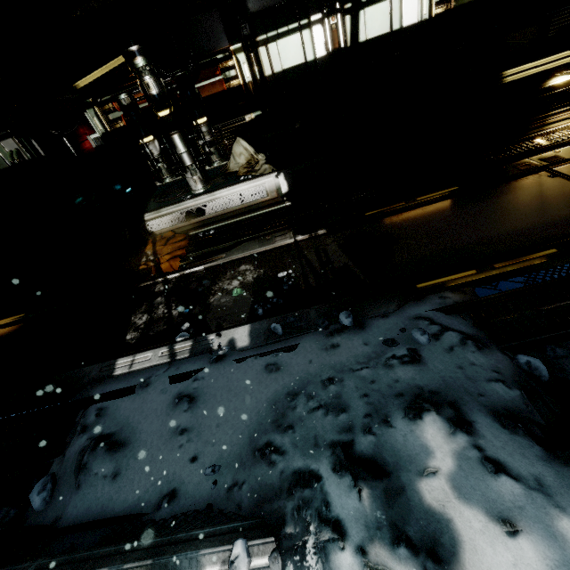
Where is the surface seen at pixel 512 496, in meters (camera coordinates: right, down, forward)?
(0.97, 0.90, 1.21)

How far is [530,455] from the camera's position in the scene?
1334mm

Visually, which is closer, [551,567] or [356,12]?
[551,567]

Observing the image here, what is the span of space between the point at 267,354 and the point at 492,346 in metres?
1.88

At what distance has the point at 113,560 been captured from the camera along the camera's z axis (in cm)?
155

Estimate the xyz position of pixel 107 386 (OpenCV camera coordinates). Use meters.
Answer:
(-1.93, 1.10, 3.10)

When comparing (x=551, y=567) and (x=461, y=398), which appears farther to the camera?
(x=461, y=398)

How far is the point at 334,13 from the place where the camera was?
5.41 metres

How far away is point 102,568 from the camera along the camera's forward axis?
4.95ft

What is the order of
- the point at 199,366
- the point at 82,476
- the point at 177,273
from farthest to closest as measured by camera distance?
the point at 177,273
the point at 199,366
the point at 82,476

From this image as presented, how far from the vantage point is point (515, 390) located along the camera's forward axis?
181cm

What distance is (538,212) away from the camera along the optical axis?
10.9ft

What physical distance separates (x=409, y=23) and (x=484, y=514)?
790cm

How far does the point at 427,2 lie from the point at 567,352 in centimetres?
700

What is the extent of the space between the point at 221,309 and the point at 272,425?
1.77 metres

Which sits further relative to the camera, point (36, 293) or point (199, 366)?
point (36, 293)

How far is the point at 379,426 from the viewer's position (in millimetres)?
1707

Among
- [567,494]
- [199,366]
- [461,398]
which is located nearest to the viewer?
[567,494]

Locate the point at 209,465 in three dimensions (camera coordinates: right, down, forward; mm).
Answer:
(-548, 1314, 2076)

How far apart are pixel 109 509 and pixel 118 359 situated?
1638 mm

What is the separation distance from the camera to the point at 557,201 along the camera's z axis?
133 inches

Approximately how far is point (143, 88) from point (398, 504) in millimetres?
6252

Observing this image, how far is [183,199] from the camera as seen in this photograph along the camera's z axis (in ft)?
19.1
